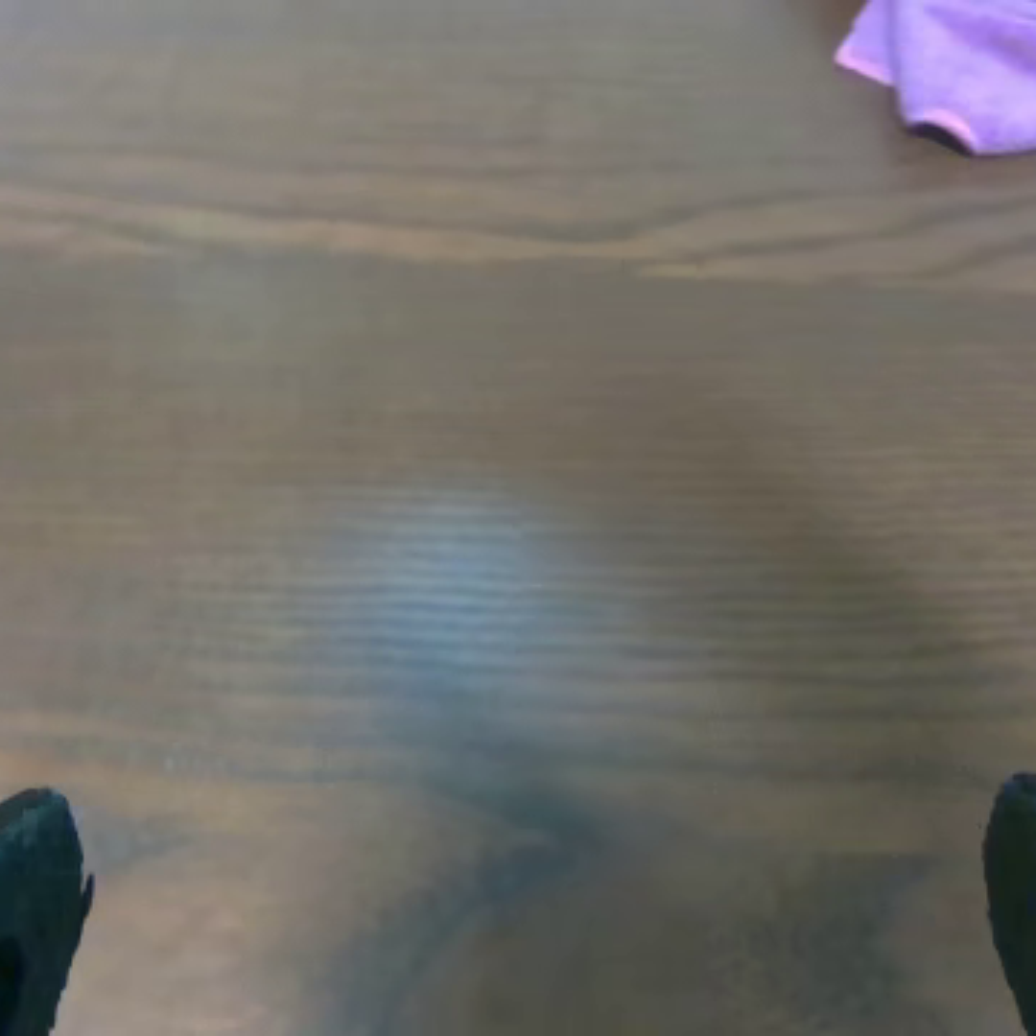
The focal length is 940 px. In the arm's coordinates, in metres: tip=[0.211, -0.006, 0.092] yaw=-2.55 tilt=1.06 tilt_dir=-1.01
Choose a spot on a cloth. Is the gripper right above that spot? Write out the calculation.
Cloth: pixel (1017, 73)
Where the gripper would land: (485, 1010)
Error right in the image ≈ 0.189 m
Error up in the image ≈ 0.307 m
Image right, in the arm's axes = (cos(yaw), sin(yaw)) = (cos(-2.55), sin(-2.55)) = (-0.830, -0.558)
Image up, in the arm's axes = (-sin(yaw), cos(yaw)) = (0.558, -0.830)
Move = error right × image right + error up × image up = 0.189 × (-0.830, -0.558) + 0.307 × (0.558, -0.830) = (0.014, -0.360) m
Goal = tip + move = (0.211, -0.006) + (0.014, -0.360) = (0.225, -0.366) m
Distance to move = √(0.014² + (-0.360)²) = 0.360 m
Lined up (within 0.02 m)? 0.360 ≥ 0.02, so no
